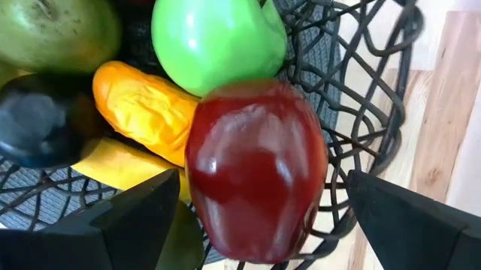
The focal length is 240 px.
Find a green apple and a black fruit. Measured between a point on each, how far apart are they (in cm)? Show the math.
Green apple: at (214, 41), depth ≈ 11.8 cm
Black fruit: at (37, 123), depth ≈ 13.3 cm
Difference in the image plane ≈ 10.7 cm
Depth difference = 13.3 - 11.8 = 1.5 cm
Total distance = √(difference in the image plane² + depth difference²) = √(10.7² + 1.5²) = 10.8 cm
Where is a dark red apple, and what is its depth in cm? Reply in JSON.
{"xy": [255, 165], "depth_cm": 10.1}
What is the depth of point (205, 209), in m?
0.11
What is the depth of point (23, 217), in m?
0.22
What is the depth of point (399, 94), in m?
0.11
